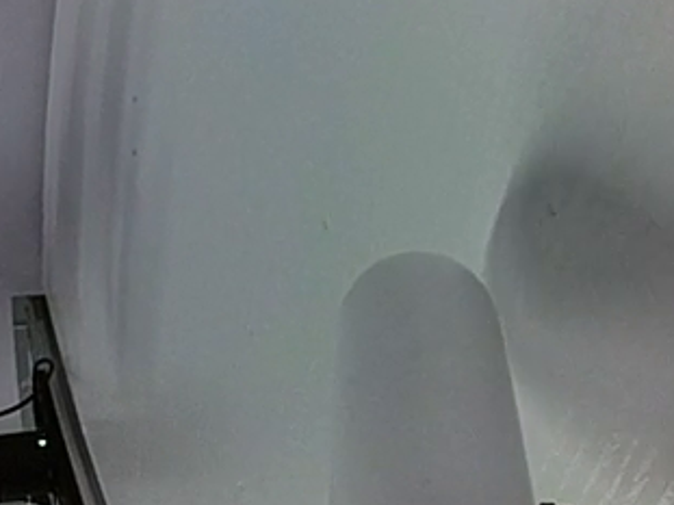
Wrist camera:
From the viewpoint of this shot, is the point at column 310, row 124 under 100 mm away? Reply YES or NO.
NO
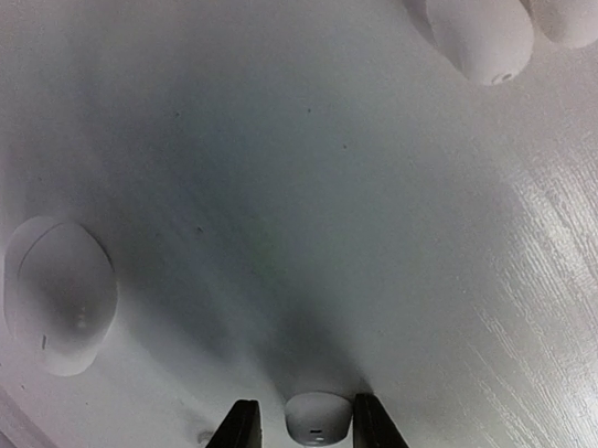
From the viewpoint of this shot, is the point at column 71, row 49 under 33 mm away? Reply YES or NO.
NO
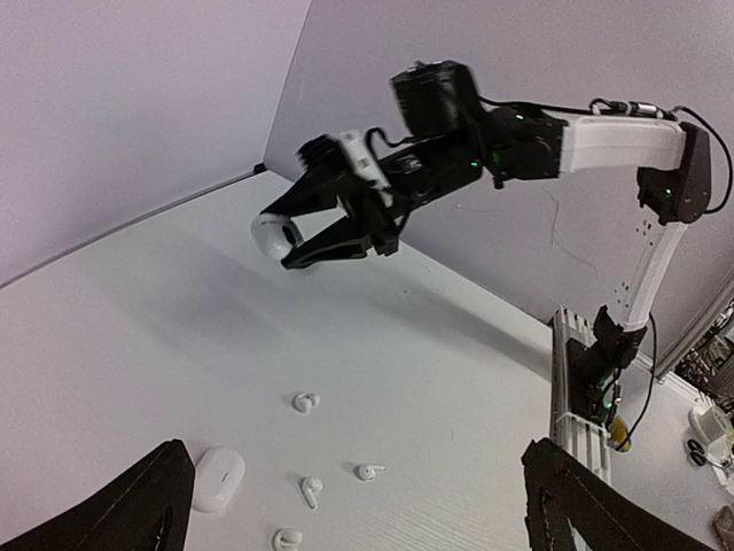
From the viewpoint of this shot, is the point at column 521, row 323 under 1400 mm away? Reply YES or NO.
YES
